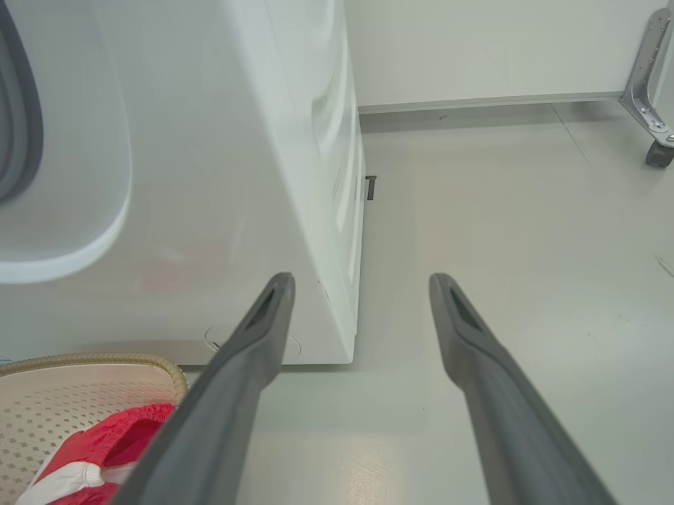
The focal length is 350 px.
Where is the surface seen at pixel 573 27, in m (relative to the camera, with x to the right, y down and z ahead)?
(0.416, -0.399, 0.578)

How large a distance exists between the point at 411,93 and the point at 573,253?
436 mm

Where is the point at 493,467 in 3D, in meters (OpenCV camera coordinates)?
(0.028, 0.039, 0.061)

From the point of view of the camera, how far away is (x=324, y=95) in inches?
12.25

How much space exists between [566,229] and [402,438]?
0.406m

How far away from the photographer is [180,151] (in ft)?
0.649

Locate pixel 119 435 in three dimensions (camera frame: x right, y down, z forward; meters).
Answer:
(-0.205, 0.173, 0.324)

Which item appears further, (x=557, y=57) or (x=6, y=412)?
(x=557, y=57)

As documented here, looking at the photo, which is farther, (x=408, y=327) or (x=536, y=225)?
(x=536, y=225)

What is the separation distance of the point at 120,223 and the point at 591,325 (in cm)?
51.3

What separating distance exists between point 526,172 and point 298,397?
55.9cm

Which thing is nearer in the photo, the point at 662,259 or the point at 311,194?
the point at 311,194

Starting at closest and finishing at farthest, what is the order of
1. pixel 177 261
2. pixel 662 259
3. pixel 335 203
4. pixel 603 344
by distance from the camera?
pixel 177 261
pixel 335 203
pixel 603 344
pixel 662 259

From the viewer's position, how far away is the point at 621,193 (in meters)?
0.560

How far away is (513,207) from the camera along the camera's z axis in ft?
1.891

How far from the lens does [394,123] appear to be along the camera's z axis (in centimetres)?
81.8

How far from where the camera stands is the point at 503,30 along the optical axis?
597mm

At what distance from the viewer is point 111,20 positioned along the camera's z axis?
0.149m

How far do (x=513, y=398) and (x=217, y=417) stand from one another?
5.4 centimetres

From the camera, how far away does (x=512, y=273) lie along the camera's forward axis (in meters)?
0.488

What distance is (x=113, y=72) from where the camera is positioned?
167mm

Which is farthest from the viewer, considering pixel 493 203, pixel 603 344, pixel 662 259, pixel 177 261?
pixel 493 203

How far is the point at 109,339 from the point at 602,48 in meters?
0.903
